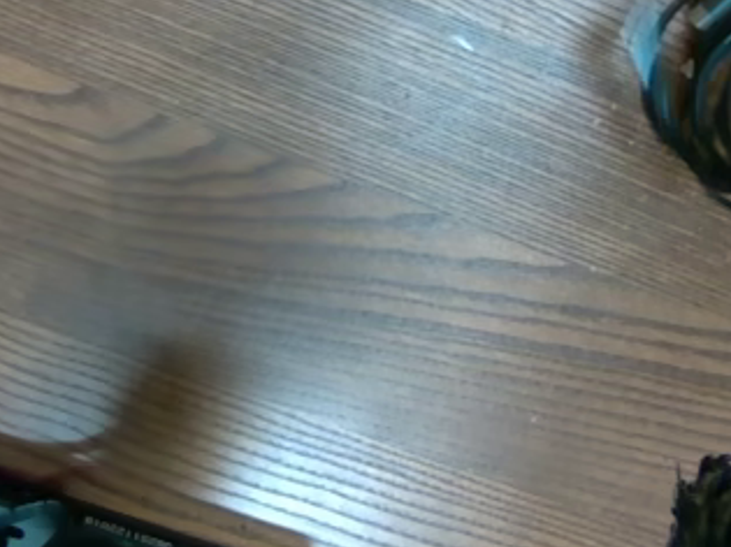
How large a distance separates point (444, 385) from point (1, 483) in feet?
0.739

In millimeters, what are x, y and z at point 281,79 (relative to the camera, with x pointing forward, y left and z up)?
(354, 40, 92)

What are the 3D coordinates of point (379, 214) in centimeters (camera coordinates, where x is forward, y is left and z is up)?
(37.0, -0.7, 2.9)

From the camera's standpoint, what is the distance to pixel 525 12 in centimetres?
35.4

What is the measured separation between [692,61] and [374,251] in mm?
178

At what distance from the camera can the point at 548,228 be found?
1.236 feet

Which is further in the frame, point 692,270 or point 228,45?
point 692,270

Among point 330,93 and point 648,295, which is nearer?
point 330,93

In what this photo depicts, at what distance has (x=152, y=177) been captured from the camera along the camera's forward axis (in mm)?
360

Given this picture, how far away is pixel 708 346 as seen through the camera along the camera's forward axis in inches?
15.54

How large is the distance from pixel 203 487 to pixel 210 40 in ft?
0.745

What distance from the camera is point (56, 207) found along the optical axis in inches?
14.17

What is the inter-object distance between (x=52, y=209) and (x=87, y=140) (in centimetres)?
3.9

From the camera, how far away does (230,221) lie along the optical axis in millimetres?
367

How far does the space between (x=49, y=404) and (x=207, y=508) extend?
98 millimetres

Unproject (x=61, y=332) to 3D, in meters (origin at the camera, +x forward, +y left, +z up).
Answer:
(0.373, 0.153, -0.030)

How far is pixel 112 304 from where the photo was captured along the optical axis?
1.220ft

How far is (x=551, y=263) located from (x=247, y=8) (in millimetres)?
193

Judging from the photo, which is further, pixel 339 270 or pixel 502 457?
pixel 502 457

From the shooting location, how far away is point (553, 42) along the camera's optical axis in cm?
35.8

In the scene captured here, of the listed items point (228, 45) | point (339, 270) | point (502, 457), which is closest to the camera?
point (228, 45)

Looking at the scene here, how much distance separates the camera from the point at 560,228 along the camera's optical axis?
0.377 m

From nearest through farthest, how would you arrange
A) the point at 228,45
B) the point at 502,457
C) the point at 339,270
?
the point at 228,45
the point at 339,270
the point at 502,457
